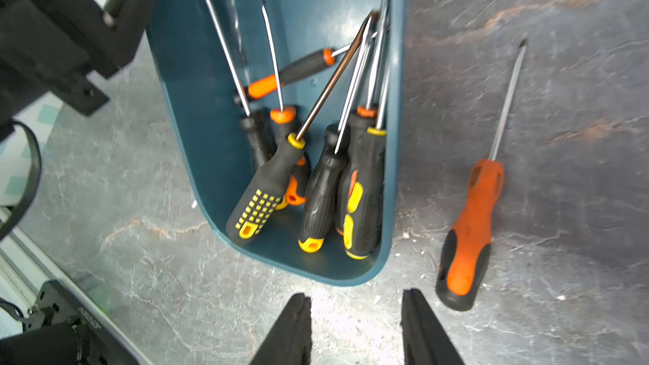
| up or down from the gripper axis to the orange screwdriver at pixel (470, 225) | down |
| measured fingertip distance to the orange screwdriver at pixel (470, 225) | 4.9 in |
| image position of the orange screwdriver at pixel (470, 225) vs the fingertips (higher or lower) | higher |
